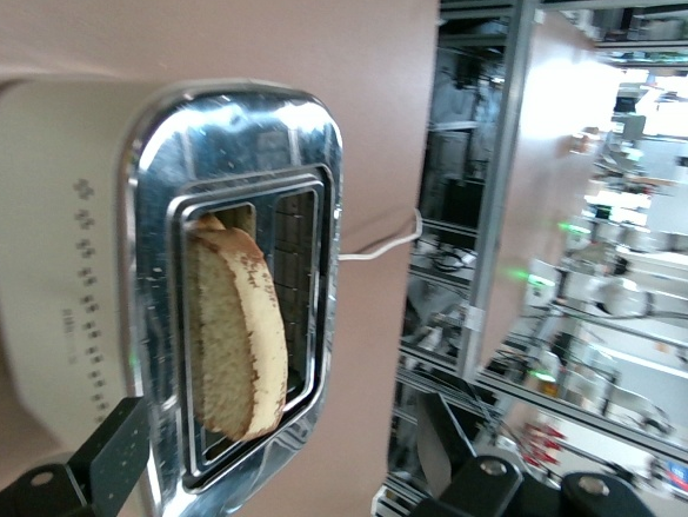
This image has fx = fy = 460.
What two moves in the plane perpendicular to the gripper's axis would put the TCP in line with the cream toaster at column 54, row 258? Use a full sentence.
In gripper coordinates, pointing the fingers straight at the cream toaster at column 54, row 258 calls for a shift of 4.5 inches to the left and 1.7 inches up.
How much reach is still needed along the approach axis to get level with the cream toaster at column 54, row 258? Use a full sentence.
Along where the gripper points, the separation between its tips and the cream toaster at column 54, row 258 is 2.3 inches.
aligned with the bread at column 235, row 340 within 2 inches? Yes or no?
yes
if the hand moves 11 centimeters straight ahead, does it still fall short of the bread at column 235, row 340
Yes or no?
no
